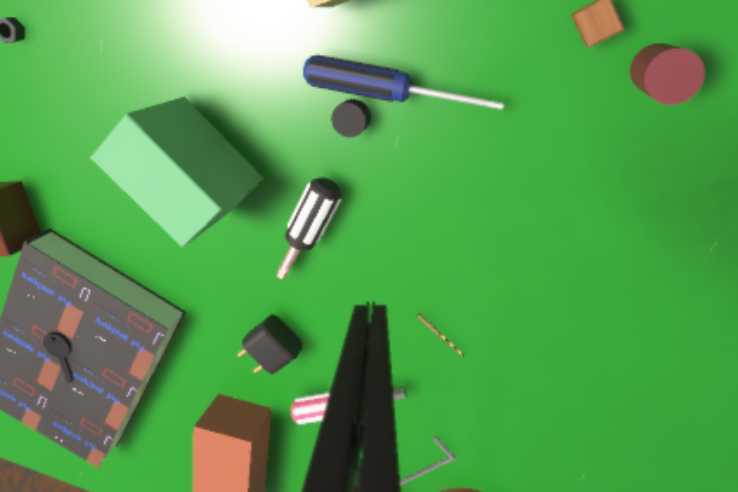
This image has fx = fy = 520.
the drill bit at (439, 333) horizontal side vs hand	right
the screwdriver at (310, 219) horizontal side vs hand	left
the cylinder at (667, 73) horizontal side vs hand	right
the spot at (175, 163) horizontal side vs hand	left
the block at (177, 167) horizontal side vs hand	left
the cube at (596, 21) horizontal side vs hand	right
